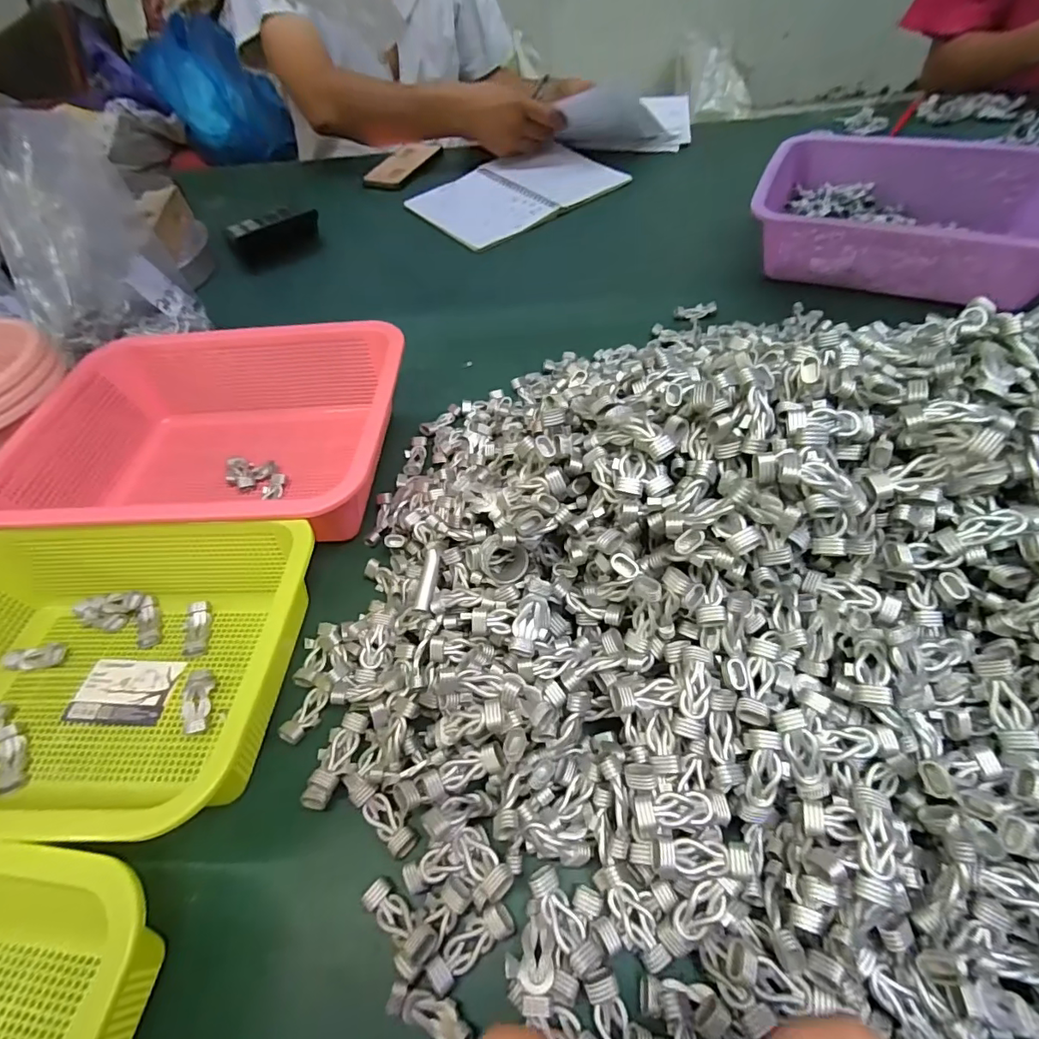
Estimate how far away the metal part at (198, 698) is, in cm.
33.8
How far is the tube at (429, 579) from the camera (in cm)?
33.4
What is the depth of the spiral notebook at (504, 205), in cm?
77.1
